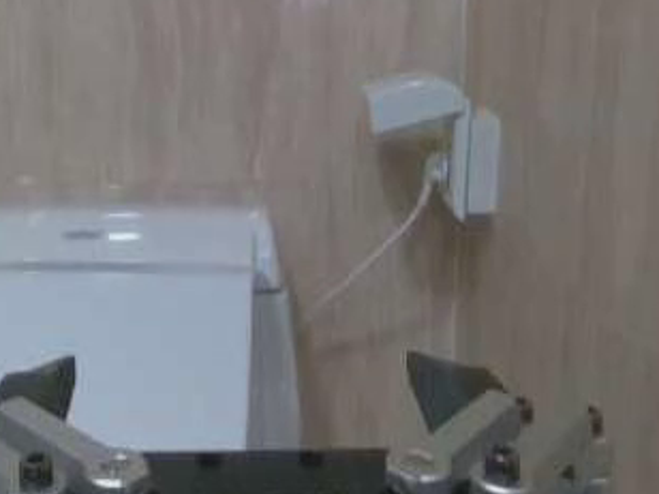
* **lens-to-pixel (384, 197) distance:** 1.018 m
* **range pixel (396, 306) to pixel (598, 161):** 0.410 m
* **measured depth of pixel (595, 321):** 0.708 m
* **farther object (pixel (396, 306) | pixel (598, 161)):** pixel (396, 306)
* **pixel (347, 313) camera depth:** 1.051 m
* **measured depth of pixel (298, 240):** 1.021 m
